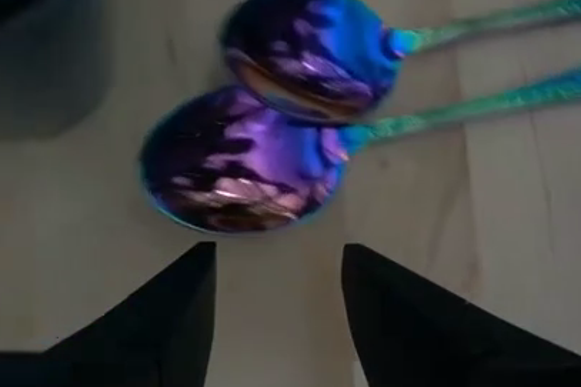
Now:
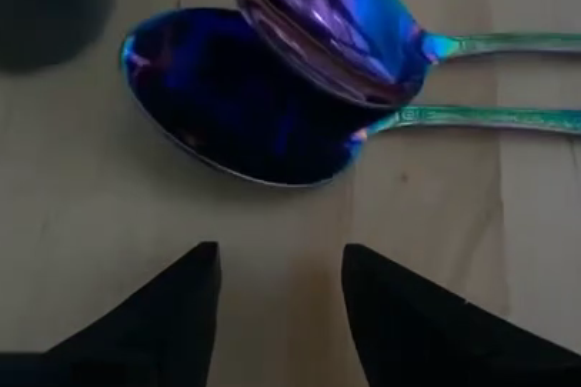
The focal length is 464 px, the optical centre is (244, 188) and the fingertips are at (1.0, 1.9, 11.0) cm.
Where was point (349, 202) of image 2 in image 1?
[341, 201]
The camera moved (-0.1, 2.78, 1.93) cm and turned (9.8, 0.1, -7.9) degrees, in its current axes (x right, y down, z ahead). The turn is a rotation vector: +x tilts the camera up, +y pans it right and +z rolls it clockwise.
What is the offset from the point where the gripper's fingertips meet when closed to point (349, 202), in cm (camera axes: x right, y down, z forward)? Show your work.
Match in image 1: (341, 201)
Lens distortion: small
Corrected for the turn = (341, 201) rotated by (-9.8, -0.1, 7.9) degrees = (334, 295)
Disparity in y = 295 - 202 = 93 px
Pixels from centre = 295 - 188 = 107 px
Depth = (focal length * move down - pixels from centre * move ahead) / disparity = (464 * 2.78 - 107 * 1.93) / 93 = (1289.92 - 206.51) / 93 = 1083.41 / 93 = 11.6 cm
Right of the camera = (x - centre x) * depth / focal length = (349 - 244) * 11.6 / 464 = 2.6 cm
Down from the camera = (y - centre y) * depth / focal length = (202 - 188) * 11.6 / 464 = 0.4 cm
From the fingertips = (right, down, depth) - fingertips = (2.6, 0.4, 11.6) - (1.0, 1.9, 11.0) = (1.6, -1.5, 0.6) cm
Would the fingertips close on that exact spot? maybe
